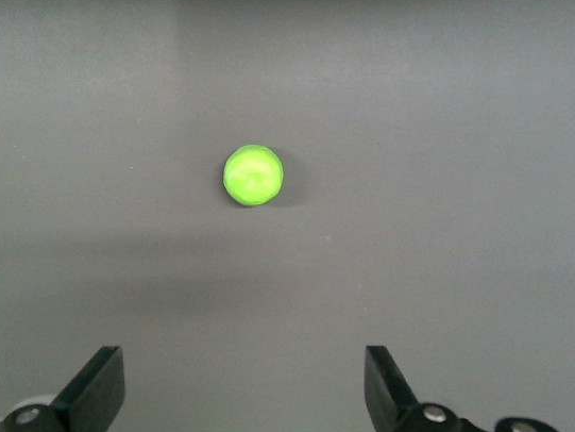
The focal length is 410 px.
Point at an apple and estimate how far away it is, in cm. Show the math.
Position in the image: (255, 176)
Edge pixels: (225, 189), (280, 161)
Span in pixels = √((280 - 225)² + (189 - 161)²) = 62 px
Actual span ≈ 7.8 cm
Depth = focal length · actual span / span in pixels = 410 · 7.8 / 62 = 51.6 cm
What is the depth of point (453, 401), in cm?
65.2
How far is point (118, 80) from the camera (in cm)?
55.1
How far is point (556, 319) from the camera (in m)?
0.614
